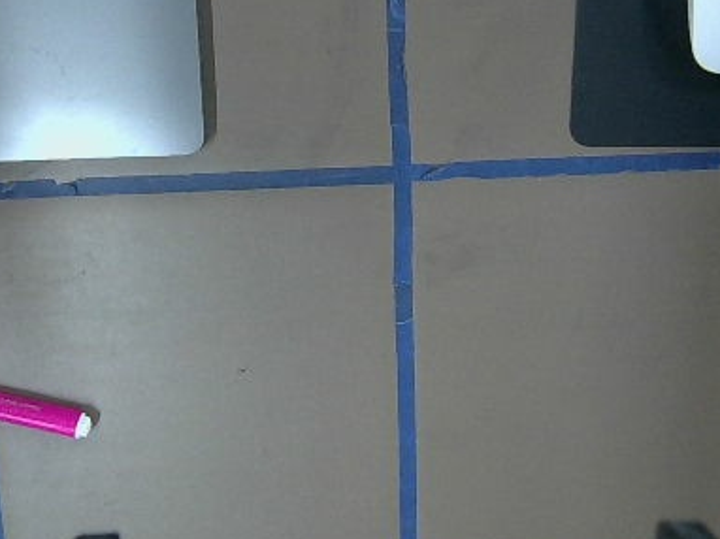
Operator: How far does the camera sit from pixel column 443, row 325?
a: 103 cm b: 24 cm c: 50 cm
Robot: c
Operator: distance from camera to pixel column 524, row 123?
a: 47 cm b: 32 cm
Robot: a
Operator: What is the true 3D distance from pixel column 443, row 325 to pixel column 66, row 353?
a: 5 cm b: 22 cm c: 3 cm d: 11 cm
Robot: b
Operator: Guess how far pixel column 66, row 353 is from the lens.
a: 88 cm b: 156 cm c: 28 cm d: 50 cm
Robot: d
